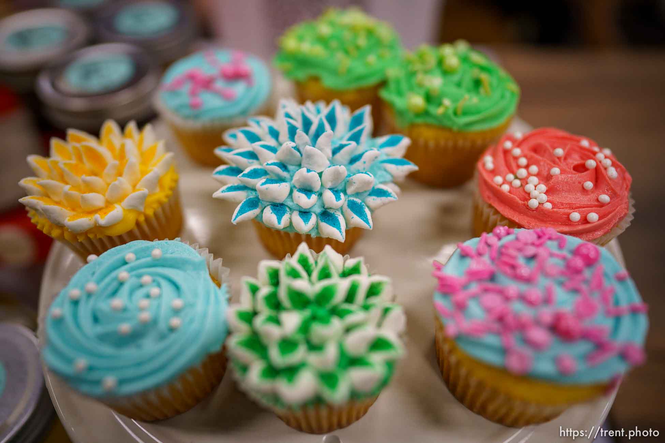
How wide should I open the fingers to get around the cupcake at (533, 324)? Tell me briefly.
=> Maybe 7.1 centimeters.
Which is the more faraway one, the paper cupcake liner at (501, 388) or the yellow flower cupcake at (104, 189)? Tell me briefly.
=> The yellow flower cupcake, by depth.
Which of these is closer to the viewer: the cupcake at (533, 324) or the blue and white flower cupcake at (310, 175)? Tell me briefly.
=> The cupcake is nearer.
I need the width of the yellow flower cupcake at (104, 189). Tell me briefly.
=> It's about 6.6 centimeters across.
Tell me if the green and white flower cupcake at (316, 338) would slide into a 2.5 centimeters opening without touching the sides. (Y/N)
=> N
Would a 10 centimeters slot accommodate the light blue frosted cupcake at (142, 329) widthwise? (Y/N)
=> Y
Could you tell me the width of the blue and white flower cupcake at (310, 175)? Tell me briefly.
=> 8.4 centimeters or so.
